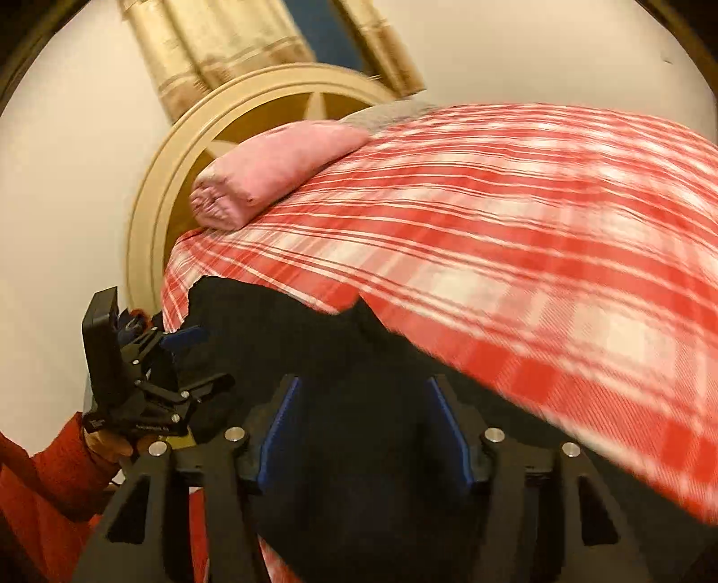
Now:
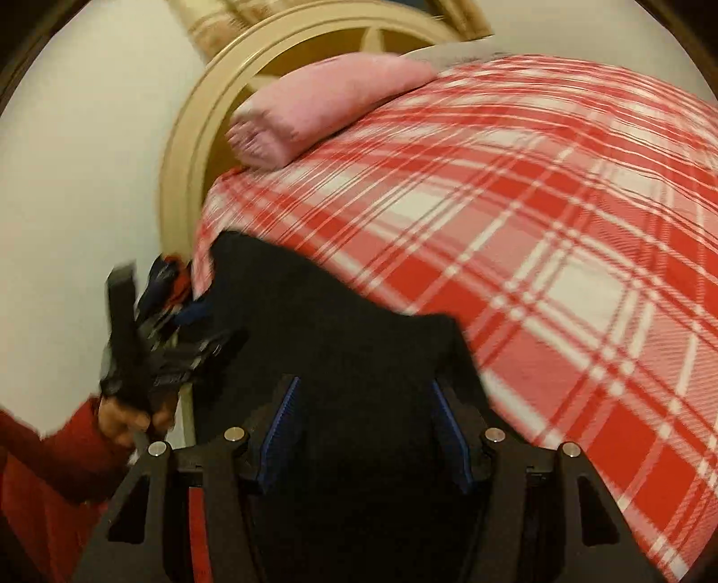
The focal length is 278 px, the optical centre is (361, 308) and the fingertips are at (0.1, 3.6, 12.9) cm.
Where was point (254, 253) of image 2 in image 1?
[234, 292]
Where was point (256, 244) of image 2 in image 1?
[233, 284]
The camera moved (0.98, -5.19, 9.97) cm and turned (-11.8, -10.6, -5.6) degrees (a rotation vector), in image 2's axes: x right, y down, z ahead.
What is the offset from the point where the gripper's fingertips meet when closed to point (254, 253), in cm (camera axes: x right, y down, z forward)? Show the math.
Same point in image 1: (234, 292)
Lens distortion: too large to triangulate
Estimated depth ≈ 25.8 cm
Right of the camera ≈ -10.6 cm
Down from the camera ≈ -5.5 cm
From the fingertips = (right, down, depth) − fingertips = (-10.6, -5.5, 25.8) − (0.1, 3.6, 12.9) = (-10.7, -9.1, 12.9) cm
Would closing now pinch that exact spot? no
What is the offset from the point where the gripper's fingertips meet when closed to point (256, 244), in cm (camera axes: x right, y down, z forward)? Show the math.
Same point in image 1: (233, 284)
Lens distortion: too large to triangulate
Estimated depth ≈ 26.4 cm
Right of the camera ≈ -10.7 cm
Down from the camera ≈ -6.6 cm
From the fingertips = (right, down, depth) − fingertips = (-10.7, -6.6, 26.4) − (0.1, 3.6, 12.9) = (-10.8, -10.2, 13.5) cm
Would closing now pinch that exact spot? no
